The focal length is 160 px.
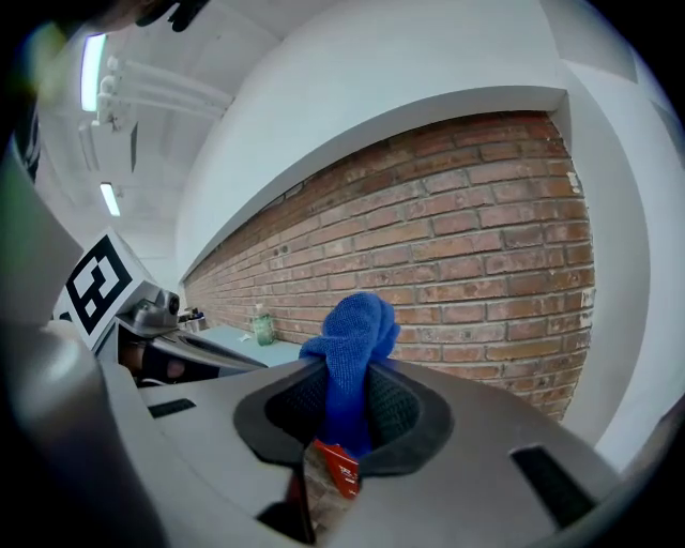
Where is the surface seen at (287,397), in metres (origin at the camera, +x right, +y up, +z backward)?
(-0.026, -0.056, -0.061)

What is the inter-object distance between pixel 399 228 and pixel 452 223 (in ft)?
0.481

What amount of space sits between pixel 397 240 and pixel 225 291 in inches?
55.78

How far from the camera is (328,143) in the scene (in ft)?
1.311

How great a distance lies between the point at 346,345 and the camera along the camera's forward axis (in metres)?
0.094

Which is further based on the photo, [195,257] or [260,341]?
[195,257]

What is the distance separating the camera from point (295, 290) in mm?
704

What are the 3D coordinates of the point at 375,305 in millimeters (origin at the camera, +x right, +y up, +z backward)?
(20, -20, -106)

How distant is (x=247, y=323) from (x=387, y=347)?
1178 mm

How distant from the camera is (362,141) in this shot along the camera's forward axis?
16.00 inches

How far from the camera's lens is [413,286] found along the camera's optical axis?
44.4 cm

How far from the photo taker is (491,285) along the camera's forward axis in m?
0.332

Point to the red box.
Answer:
(340,467)

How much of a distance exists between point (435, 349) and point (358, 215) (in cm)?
48.4

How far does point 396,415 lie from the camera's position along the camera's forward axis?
0.063m

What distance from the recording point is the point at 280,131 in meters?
0.486

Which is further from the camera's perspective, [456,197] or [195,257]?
[195,257]

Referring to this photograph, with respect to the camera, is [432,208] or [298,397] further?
[432,208]
